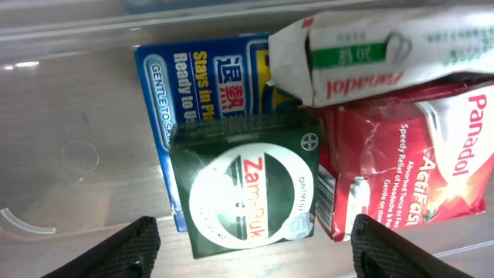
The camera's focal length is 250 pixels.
**Is it untrue that the blue patch packet @ (204,76) is not left of the red Panadol packet @ (407,157)?**
yes

**To wedge a folded napkin into the gap between the red Panadol packet @ (407,157) and the blue patch packet @ (204,76), which side of the blue patch packet @ (204,76) should it go against, from the camera's view: right or left?**
right

